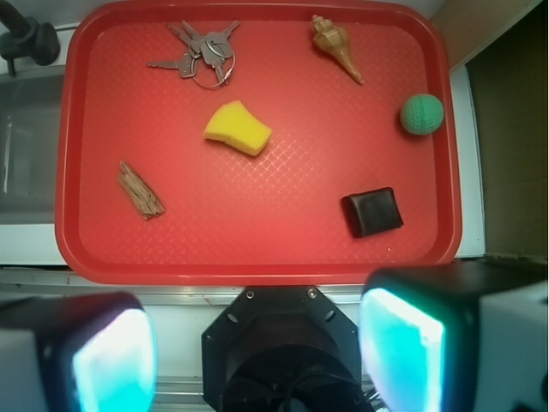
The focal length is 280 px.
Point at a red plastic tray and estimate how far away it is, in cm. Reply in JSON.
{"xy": [87, 258], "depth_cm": 28.0}
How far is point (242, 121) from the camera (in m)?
0.263
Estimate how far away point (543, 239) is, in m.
0.236
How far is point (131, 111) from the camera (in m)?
0.294
